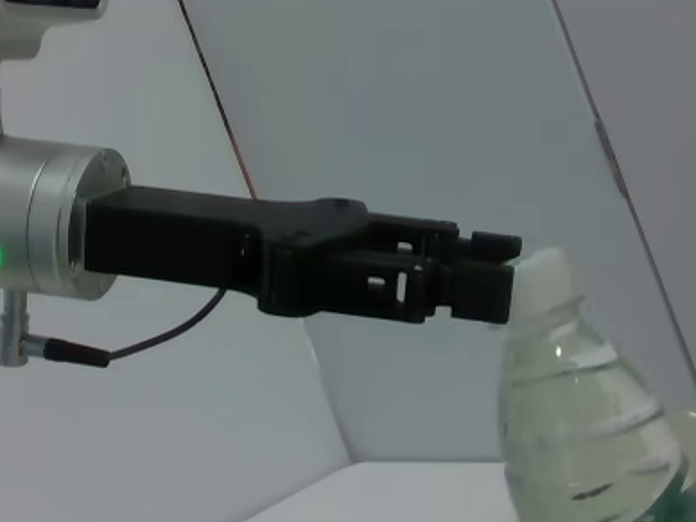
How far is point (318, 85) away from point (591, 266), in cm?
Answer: 27.3 cm
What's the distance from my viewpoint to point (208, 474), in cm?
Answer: 91.7 cm
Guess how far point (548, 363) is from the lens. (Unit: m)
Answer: 0.362 m
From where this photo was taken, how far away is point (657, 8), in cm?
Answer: 58.5 cm
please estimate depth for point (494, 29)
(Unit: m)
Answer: 0.679 m
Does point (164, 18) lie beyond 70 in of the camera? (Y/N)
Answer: N
